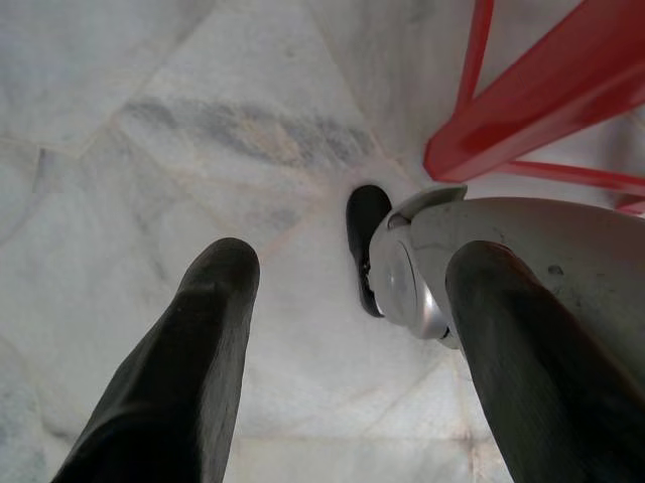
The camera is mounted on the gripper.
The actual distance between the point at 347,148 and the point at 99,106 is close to 38.3 cm.
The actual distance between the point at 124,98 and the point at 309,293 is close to 40.9 cm.
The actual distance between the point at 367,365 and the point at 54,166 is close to 57.4 cm.
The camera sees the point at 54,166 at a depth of 63.0 cm.
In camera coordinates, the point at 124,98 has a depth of 61.7 cm.
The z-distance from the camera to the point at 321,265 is 62.2 cm.
